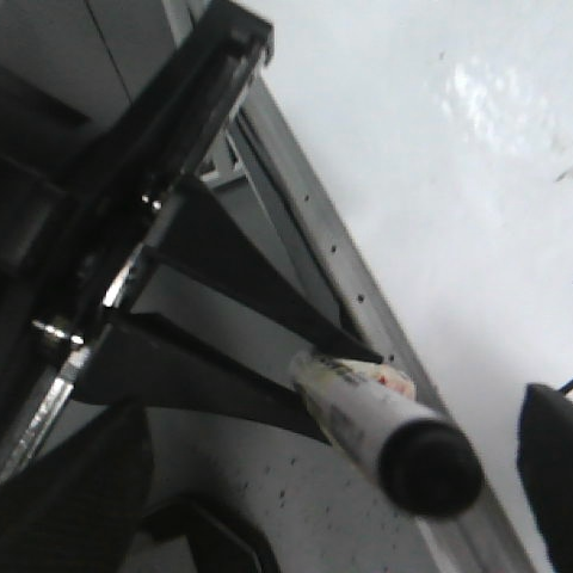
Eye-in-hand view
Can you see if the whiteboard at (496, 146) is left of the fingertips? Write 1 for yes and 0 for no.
0
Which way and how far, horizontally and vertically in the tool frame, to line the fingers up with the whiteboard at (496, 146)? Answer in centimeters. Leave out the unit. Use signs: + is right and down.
7, -4
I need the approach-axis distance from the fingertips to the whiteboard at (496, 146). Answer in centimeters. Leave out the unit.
14
